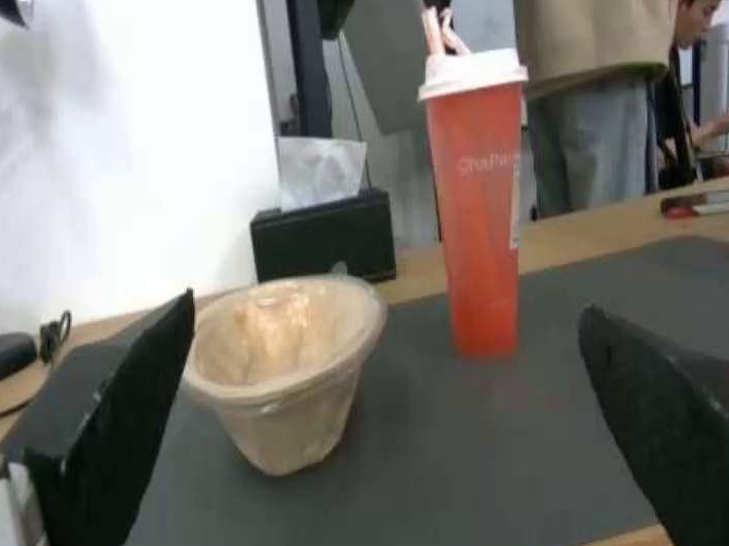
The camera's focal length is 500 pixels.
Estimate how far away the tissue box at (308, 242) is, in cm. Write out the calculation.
Real size ≈ 19.1 cm
Opposite edges: (253, 249), (392, 232)
Size in pixels = sqrt((392 - 253)^2 + (249 - 232)^2) = 140 px
Distance = focal length * real size / size in pixels = 500 * 19.1 / 140 = 68.2 cm
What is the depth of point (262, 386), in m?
0.28
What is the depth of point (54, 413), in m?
0.09
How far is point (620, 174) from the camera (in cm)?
121.1
